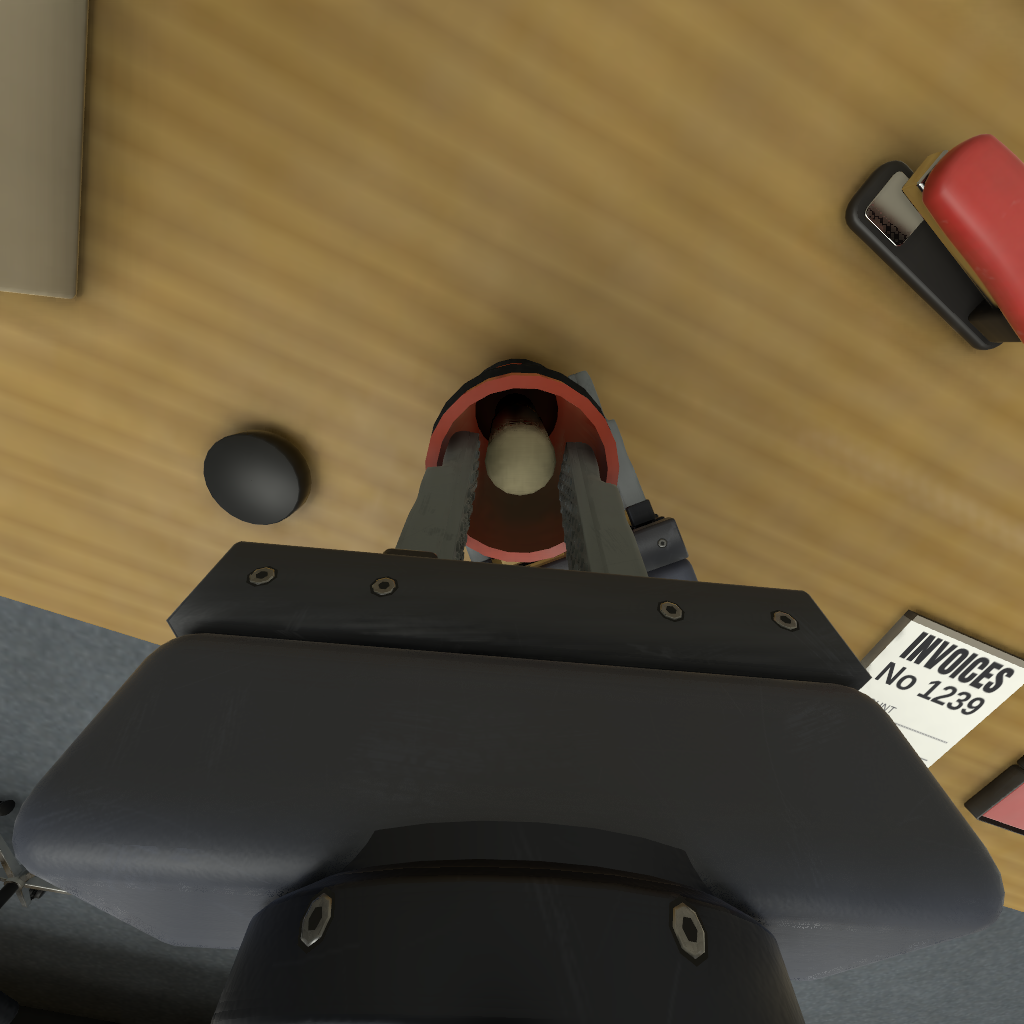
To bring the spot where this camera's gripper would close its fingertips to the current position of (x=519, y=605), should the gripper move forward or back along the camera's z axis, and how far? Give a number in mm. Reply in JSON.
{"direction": "back", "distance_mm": 92}

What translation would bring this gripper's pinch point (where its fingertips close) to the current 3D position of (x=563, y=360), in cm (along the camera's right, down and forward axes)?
(3.3, -8.6, 12.8)

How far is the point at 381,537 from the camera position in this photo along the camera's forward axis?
1.117 feet

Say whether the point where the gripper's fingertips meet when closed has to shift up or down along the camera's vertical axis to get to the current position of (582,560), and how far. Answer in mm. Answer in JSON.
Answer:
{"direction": "down", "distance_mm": 33}

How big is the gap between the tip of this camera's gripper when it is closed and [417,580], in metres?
0.10

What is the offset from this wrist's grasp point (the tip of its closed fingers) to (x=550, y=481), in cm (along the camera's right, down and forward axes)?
(1.8, 0.4, 6.0)

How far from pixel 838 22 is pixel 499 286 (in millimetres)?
227

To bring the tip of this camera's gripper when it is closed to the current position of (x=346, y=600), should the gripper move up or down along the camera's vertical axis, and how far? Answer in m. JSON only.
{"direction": "down", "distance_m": 0.035}

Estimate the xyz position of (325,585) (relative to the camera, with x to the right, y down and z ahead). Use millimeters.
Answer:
(-32, 13, 70)

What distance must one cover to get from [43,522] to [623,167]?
0.51m

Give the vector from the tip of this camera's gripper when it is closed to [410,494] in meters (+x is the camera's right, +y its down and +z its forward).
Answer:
(-0.084, 0.007, 0.164)

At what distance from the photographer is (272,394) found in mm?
299

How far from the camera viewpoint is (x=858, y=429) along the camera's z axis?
1.011 ft

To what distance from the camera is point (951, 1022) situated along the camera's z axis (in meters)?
2.49

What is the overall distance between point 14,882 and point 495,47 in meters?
3.13

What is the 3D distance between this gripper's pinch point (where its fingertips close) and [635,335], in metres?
0.18

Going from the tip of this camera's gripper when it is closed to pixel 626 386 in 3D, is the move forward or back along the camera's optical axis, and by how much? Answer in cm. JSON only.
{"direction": "forward", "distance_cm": 13.4}

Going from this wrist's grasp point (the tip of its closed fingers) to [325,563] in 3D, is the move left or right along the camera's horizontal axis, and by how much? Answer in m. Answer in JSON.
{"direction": "left", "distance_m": 0.037}

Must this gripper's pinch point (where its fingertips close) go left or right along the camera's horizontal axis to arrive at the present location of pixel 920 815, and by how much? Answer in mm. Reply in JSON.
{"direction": "right", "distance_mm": 45}

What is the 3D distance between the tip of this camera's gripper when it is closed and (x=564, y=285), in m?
0.17
